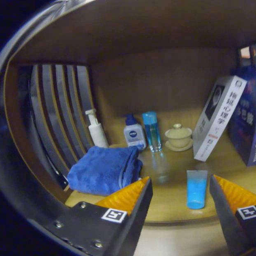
Q: How much distance separates the camera from pixel (146,168) (mm)? Tell me briefly.
A: The distance between the lens and pixel (146,168) is 341 millimeters.
Q: If I drew a straight line from the folded blue towel at (105,170) to the dark blue cap at (130,120), how long would it be (mm)? Use a full sentence.
A: The real-world distance between the folded blue towel at (105,170) and the dark blue cap at (130,120) is approximately 196 millimeters.
Q: What's the depth to the thick dark blue book at (254,116) (mm)? Use a full sentence.
A: The thick dark blue book at (254,116) appears at a camera distance of 174 millimeters.
Q: Tell me if the light blue translucent tube at (197,188) is beyond 320 millimeters from the camera. Reply YES or NO.
A: NO.
Q: Report the point-to-point distance between pixel (233,113) and the wooden worktop at (169,205). Use mm. Use a full sentence.
A: Pixel (233,113) and the wooden worktop at (169,205) sit about 322 millimeters from each other.
Q: What's the depth of the white pump bottle at (96,129) in this frame (mm)? Use a full sentence.
A: From where the picture was taken, the white pump bottle at (96,129) is about 424 millimeters away.
Q: Camera distance of the wooden worktop at (169,205) (mm)? Use a full sentence.
A: In camera coordinates, the wooden worktop at (169,205) has a depth of 207 millimeters.
